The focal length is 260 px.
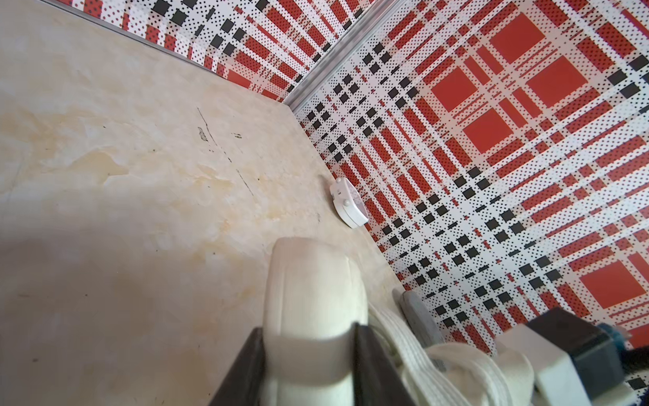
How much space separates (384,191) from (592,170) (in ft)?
1.287

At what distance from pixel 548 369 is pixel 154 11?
0.566m

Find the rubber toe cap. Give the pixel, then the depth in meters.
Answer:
(312,281), 0.088 meters

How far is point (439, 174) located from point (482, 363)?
552 mm

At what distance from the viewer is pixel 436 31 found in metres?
0.610

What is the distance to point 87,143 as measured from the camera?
212 mm

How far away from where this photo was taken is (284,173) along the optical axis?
1.544 ft

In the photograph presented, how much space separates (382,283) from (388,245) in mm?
176

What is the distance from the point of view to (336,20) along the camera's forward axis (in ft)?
1.976

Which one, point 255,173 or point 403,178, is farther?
point 403,178

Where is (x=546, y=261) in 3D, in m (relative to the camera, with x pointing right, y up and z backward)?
(0.456, -0.113, -0.580)

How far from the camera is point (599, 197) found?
53.7cm

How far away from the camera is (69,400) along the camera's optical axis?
0.136 metres

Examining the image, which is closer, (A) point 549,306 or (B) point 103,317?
(B) point 103,317

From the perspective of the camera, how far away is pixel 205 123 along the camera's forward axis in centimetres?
36.1

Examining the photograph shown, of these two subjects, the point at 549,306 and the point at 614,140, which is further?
the point at 549,306

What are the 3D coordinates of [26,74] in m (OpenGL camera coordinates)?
(-0.248, 0.100, -0.200)

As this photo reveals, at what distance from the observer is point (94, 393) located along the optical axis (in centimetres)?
14.4
